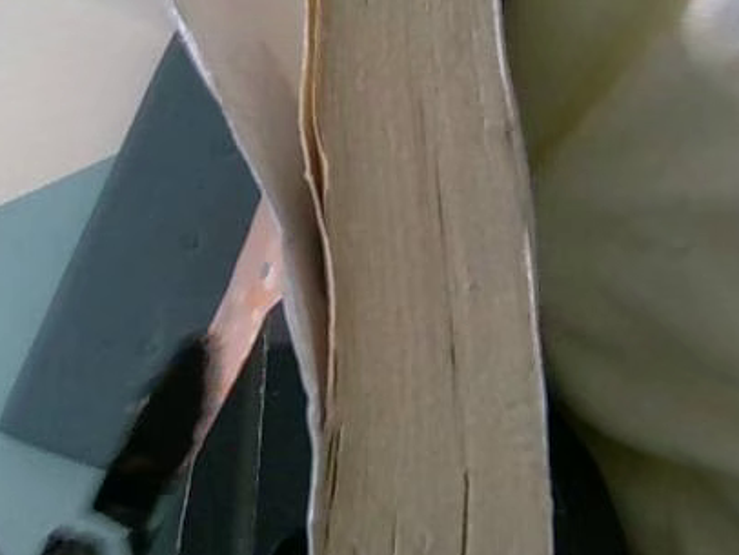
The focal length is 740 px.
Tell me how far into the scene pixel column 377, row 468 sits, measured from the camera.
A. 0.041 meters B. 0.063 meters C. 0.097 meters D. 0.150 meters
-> B
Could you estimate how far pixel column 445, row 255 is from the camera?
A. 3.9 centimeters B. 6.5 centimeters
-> B
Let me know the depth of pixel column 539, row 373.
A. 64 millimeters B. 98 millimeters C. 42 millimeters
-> A
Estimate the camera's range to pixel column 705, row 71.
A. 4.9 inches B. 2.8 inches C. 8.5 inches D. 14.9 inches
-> B
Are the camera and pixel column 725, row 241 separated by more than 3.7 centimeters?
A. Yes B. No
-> A
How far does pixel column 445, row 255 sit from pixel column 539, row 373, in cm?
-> 1.3 centimeters
